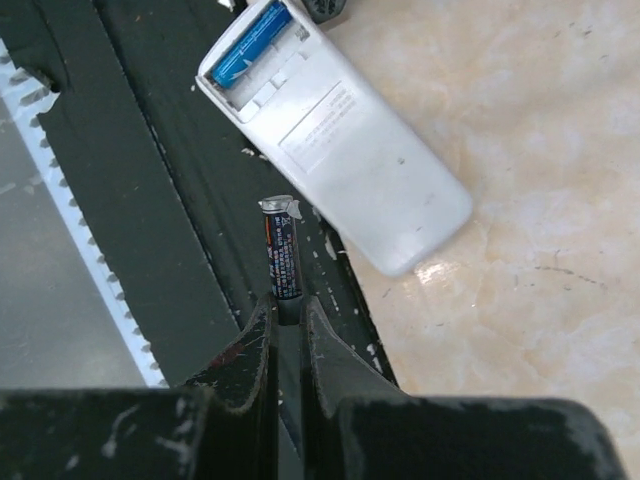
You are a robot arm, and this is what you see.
Which lies at the greater depth: the point at (260, 44) or the point at (155, 241)? point at (155, 241)
Please compute the straight-line distance between the point at (236, 60) and the point at (15, 225). Answer in mm. Just the number. 151
camera to the point at (613, 58) distance pls
Answer in mm. Just the number. 187
Tell me which of the point at (15, 225) and the point at (236, 60) sits nearer to the lens. point at (236, 60)
Give me the range from the camera to the point at (220, 280). Answer in mm. Just the number. 223
What depth would a depth sensor at the camera report for the point at (12, 274) (mm)? Just the number. 231
